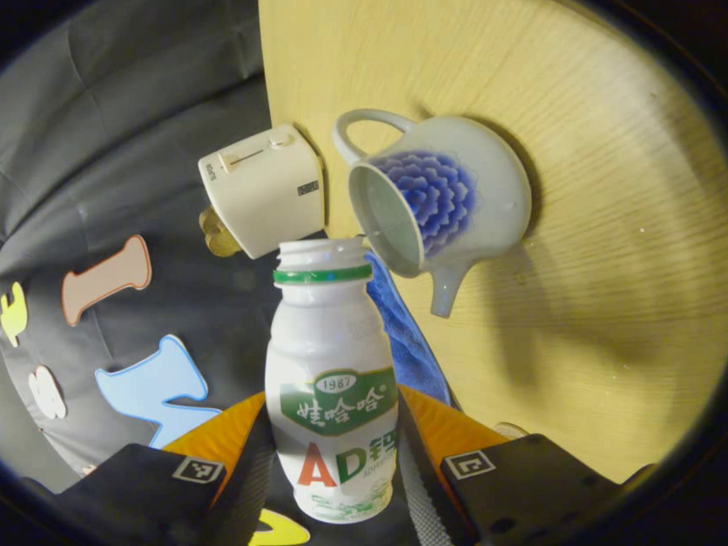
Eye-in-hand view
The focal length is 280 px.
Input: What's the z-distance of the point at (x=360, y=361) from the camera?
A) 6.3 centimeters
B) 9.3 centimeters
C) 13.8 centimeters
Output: B) 9.3 centimeters
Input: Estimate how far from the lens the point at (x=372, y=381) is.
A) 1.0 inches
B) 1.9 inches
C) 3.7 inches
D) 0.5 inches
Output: C) 3.7 inches
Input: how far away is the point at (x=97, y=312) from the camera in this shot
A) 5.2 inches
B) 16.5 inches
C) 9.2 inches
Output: B) 16.5 inches
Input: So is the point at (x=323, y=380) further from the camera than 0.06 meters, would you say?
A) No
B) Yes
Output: B) Yes
